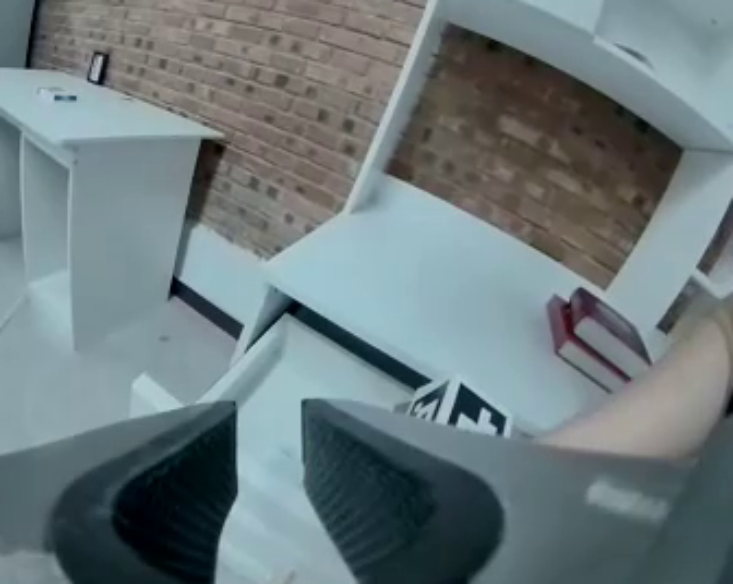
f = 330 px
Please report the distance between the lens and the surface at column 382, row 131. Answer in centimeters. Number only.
61.3
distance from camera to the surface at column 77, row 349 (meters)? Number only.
0.797
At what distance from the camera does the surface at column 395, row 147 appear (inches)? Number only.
35.5
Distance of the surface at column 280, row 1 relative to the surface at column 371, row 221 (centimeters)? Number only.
75.7
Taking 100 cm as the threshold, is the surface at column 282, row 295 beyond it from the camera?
no
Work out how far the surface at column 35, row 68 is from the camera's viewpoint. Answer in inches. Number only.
37.4
